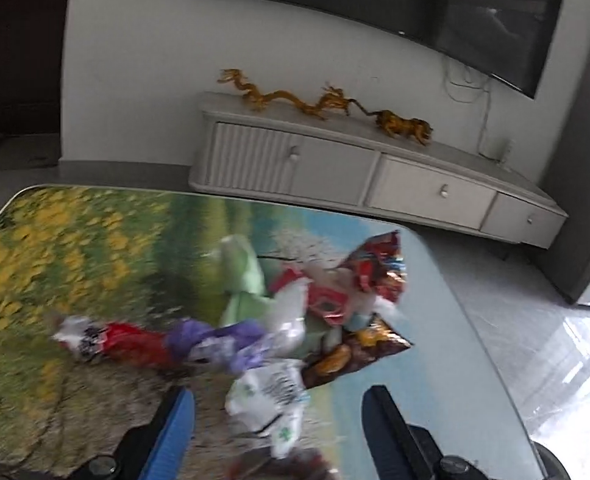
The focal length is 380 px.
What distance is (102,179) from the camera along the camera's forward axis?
1365 millimetres

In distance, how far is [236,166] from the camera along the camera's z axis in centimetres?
123.7

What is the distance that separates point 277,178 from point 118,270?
99.1cm

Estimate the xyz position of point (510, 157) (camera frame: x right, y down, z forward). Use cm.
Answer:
(115.0, -48.2, 174.4)

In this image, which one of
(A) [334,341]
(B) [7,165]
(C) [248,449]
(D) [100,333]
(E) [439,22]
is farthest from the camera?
(B) [7,165]

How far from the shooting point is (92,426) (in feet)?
0.653

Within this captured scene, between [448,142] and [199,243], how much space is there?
5.160ft

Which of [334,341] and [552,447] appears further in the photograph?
[552,447]

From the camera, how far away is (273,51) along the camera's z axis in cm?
128.7

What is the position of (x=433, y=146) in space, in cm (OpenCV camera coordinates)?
(60.1, -42.0, 152.6)

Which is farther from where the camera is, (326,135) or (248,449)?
(326,135)

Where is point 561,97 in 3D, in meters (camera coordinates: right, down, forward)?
(1.464, -0.848, 1.584)

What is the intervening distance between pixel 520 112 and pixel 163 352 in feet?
6.566

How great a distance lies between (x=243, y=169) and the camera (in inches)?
49.25

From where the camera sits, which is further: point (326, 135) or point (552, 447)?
point (326, 135)

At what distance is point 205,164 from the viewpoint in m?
1.217

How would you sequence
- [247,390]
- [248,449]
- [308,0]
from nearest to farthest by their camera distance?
[247,390] → [248,449] → [308,0]

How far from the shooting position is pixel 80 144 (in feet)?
4.458

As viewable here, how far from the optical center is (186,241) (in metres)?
0.401

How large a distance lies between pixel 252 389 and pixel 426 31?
5.051 ft

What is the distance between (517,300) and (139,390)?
1.645m

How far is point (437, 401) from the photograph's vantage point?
28.8 centimetres

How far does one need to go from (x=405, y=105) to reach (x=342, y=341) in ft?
4.788
